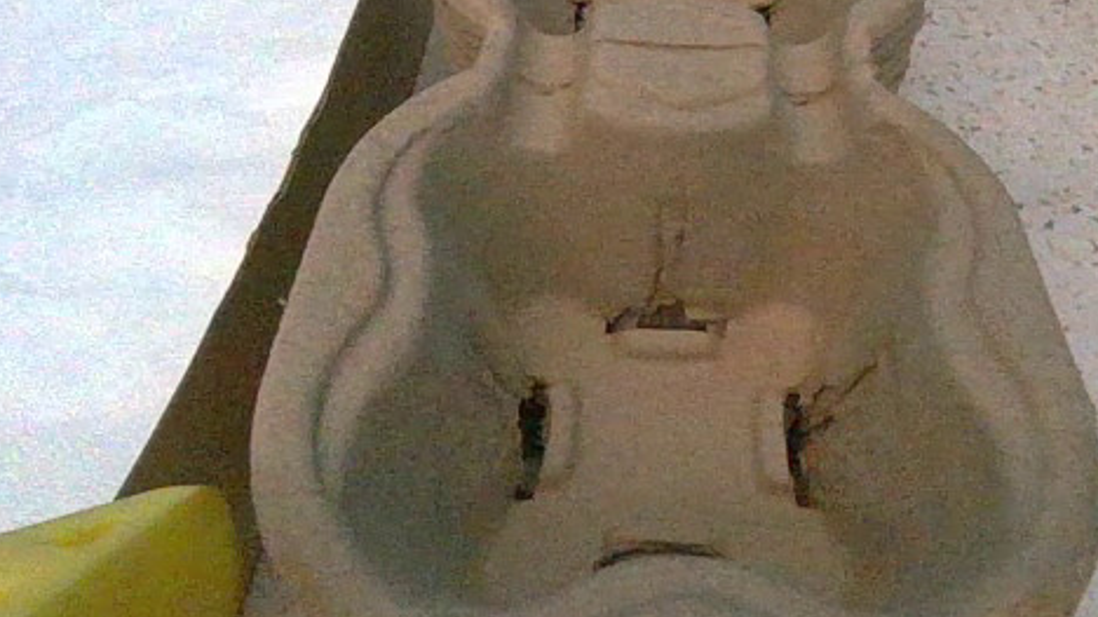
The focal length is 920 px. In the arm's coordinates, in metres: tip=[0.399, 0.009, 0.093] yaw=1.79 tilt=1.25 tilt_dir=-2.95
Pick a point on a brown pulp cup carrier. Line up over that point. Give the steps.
Brown pulp cup carrier: at (676, 303)
Spot straight below the gripper: (685, 571)
Error right in the picture ≈ 0.002 m
Error up in the picture ≈ 0.062 m
Picture right, in the arm's axes = (cos(yaw), sin(yaw)) = (cos(1.79), sin(1.79)) = (-0.217, 0.976)
Picture up, in the arm's axes = (-sin(yaw), cos(yaw)) = (-0.976, -0.217)
Move = error right × picture right + error up × picture up = 0.002 × (-0.217, 0.976) + 0.062 × (-0.976, -0.217) = (-0.061, -0.012) m
Goal = tip + move = (0.399, 0.009) + (-0.061, -0.012) = (0.338, -0.003) m
Distance to move = √((-0.061)² + (-0.012)²) = 0.062 m
Lined up already (within 0.02 m)? 0.062 ≥ 0.02, so no
